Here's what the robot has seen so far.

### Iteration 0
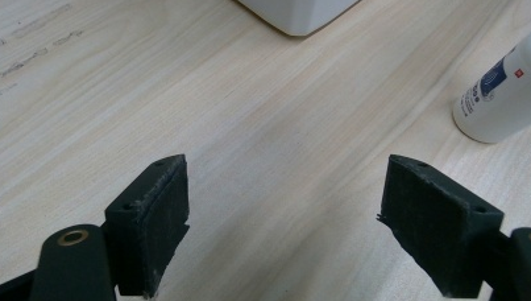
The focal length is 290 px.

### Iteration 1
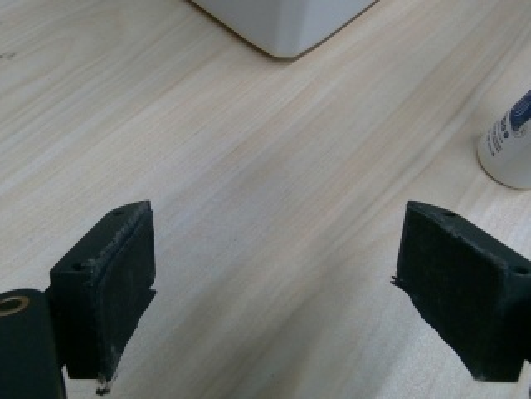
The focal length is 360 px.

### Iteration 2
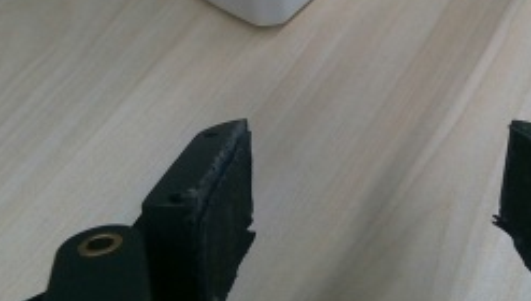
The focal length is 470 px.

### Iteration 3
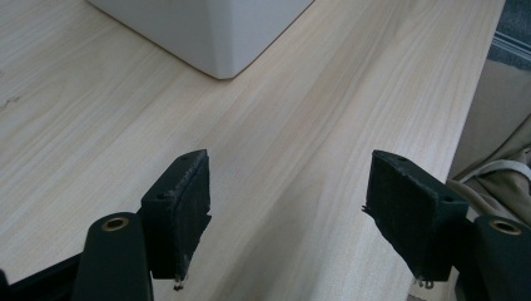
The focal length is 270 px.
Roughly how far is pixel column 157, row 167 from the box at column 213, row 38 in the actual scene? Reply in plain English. The straight-line distance between pixel column 157, row 167 and the box at column 213, row 38 is 0.083 m.
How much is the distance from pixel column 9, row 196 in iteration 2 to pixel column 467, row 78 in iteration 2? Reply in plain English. The real-world distance between pixel column 9, row 196 in iteration 2 and pixel column 467, row 78 in iteration 2 is approximately 0.174 m.
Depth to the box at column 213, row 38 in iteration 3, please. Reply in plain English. The picture puts the box at column 213, row 38 in iteration 3 at a depth of 0.158 m.
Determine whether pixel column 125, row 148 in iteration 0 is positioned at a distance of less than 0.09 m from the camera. no
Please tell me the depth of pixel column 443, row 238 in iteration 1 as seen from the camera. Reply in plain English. From where the picture was taken, pixel column 443, row 238 in iteration 1 is about 0.084 m away.
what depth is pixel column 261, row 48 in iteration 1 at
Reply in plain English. The camera's distance to pixel column 261, row 48 in iteration 1 comes out to 0.183 m.
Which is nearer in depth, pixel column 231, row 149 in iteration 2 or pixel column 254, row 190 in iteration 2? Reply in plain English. From the camera's viewpoint, the closer of pixel column 231, row 149 in iteration 2 and pixel column 254, row 190 in iteration 2 is pixel column 231, row 149 in iteration 2.
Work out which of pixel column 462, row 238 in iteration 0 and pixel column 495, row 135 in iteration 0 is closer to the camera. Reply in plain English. Between pixel column 462, row 238 in iteration 0 and pixel column 495, row 135 in iteration 0, the one that comes first in depth is pixel column 462, row 238 in iteration 0.
